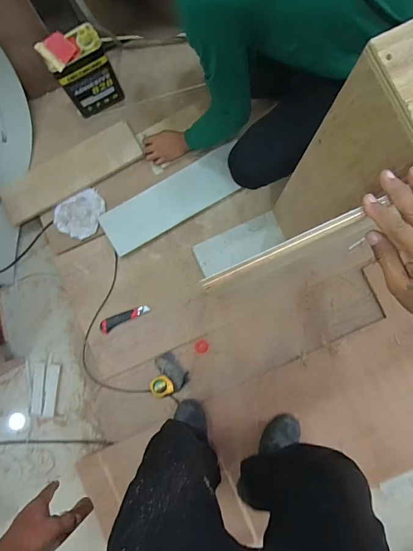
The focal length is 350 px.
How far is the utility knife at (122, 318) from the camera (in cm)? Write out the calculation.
Edge pixels: (100, 330), (147, 305)
Real size across the line of sight ≈ 17.5 cm
Size in the image = √((147 - 100)² + (330 - 305)²) = 53 px
Depth = focal length · real size / size in the image = 350 · 17.5 / 53 = 115.6 cm
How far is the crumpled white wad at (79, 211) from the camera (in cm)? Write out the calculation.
Edge pixels: (57, 229), (104, 201)
Real size across the line of sight ≈ 18.8 cm
Size in the image = √((104 - 57)² + (229 - 201)²) = 55 px
Depth = focal length · real size / size in the image = 350 · 18.8 / 55 = 119.6 cm
